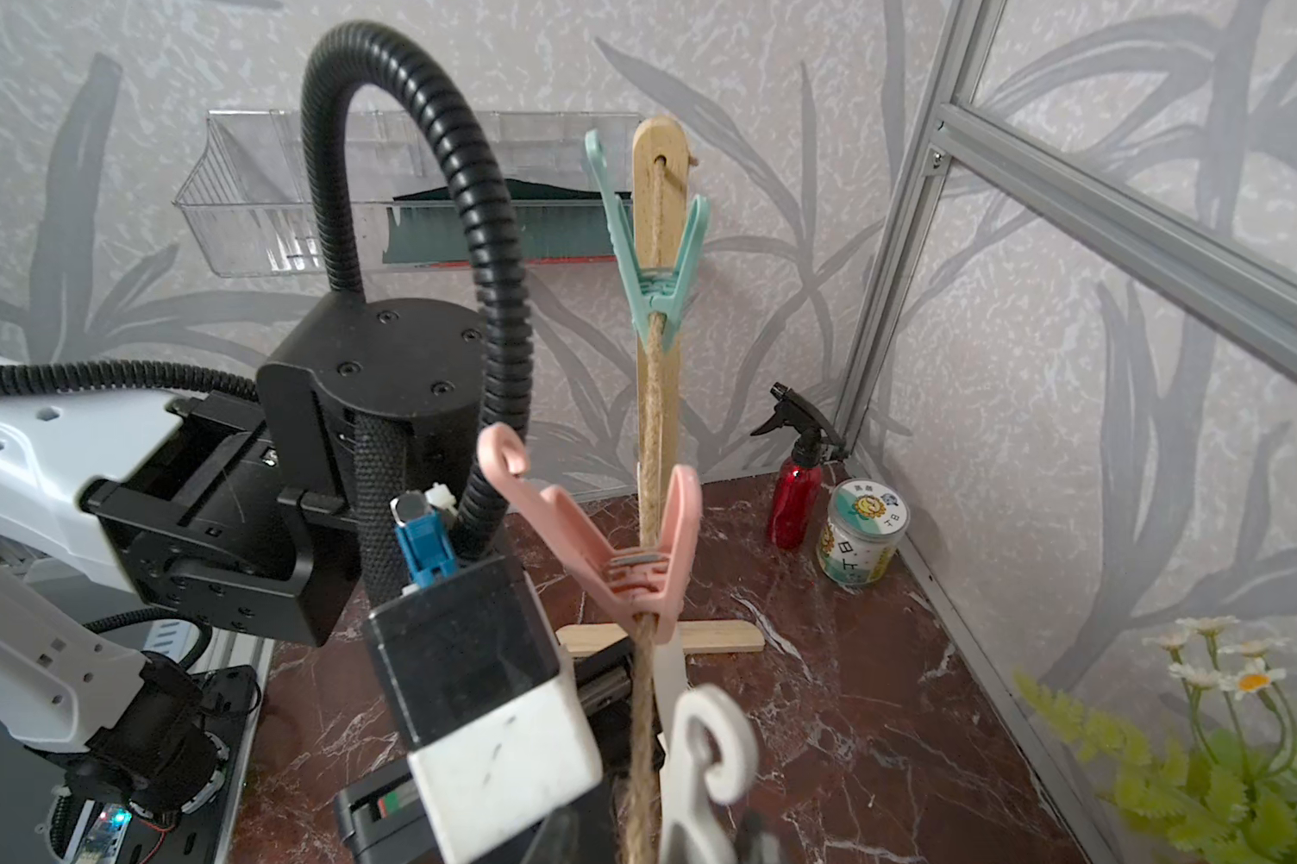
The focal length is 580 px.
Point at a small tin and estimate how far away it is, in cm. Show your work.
Pixel: (867, 519)
Edges: (835, 581), (881, 484)
Span in the image = sqrt((881 - 835)^2 + (581 - 484)^2) = 107 px
Real span ≈ 11.4 cm
Depth = focal length * real span / span in the image = 580 * 11.4 / 107 = 61.8 cm
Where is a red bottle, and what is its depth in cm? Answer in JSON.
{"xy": [798, 476], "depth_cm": 63.7}
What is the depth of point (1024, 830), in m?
0.51
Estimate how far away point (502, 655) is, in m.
0.11
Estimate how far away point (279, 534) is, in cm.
21.1
